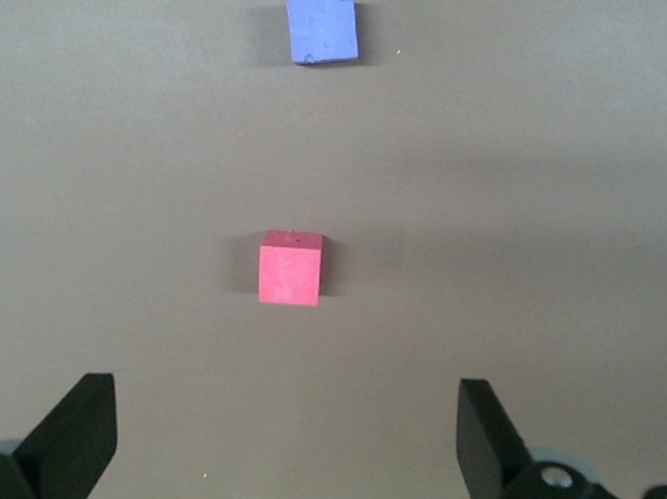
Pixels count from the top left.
Q: Picture a shutter sliding down over the image from the top. Which gets covered first: the purple-blue block at 321,17 or the pinkish-red block at 291,253?
A: the purple-blue block
Q: If the items were numbered upward starting from the bottom of the picture, which of the pinkish-red block at 291,253 or the purple-blue block at 321,17 gets the smaller number?
A: the pinkish-red block
